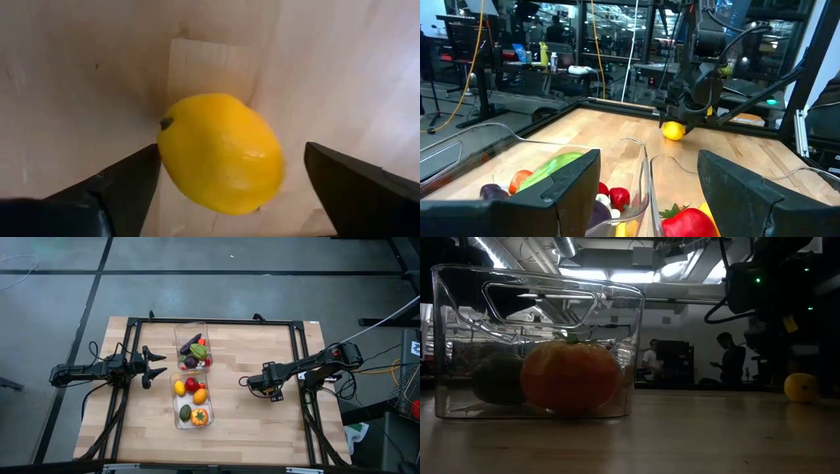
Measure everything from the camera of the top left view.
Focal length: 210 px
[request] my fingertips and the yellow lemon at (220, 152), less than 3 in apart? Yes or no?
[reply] yes
